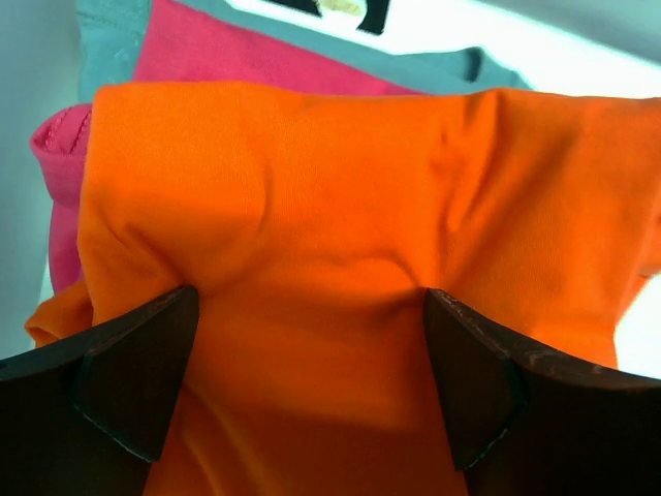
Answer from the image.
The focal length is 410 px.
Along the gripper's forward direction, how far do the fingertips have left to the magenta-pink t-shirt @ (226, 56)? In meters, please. It's 0.076 m.
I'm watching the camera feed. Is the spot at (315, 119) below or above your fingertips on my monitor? The spot at (315, 119) appears above the fingertips in the image.
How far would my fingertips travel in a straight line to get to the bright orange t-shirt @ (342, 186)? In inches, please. The gap is 1.7 in.
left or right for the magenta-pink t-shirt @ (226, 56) The magenta-pink t-shirt @ (226, 56)? left.
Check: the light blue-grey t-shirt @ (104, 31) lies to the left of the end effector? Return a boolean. True
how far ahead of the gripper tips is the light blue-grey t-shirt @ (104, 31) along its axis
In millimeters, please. Still 117 mm.
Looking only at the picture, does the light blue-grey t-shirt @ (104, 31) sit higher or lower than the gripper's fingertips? The light blue-grey t-shirt @ (104, 31) is higher in the picture.
